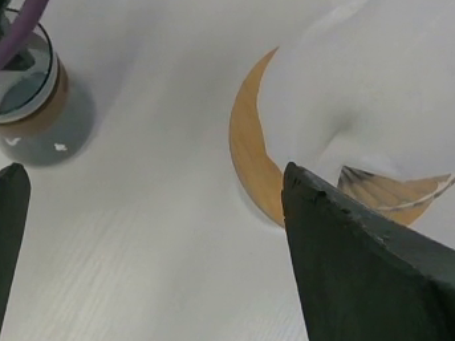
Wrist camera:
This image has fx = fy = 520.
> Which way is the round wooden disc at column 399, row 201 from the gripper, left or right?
right
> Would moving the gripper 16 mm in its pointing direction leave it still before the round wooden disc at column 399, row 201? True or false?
True
